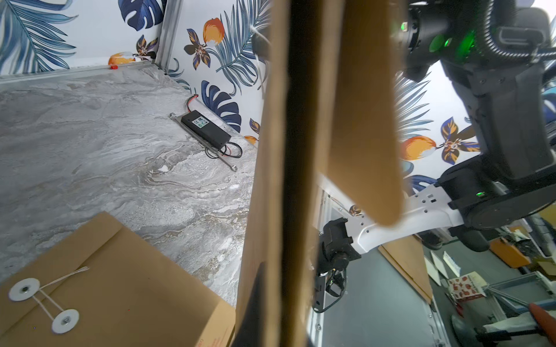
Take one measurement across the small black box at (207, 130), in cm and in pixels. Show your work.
Actual span: about 14.3 cm
Edge pixels: (186, 114), (225, 143)
Span in the image = sqrt((225 - 186)^2 + (143 - 114)^2) = 49 px
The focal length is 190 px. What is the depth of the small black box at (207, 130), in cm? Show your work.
Distance from the camera = focal length * actual span / span in the image = 190 * 14.3 / 49 = 55.4 cm
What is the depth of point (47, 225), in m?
0.29
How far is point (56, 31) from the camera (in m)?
0.44
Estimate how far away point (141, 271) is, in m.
0.32
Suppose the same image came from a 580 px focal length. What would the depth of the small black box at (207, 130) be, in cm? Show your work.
Distance from the camera = focal length * actual span / span in the image = 580 * 14.3 / 49 = 169.3 cm
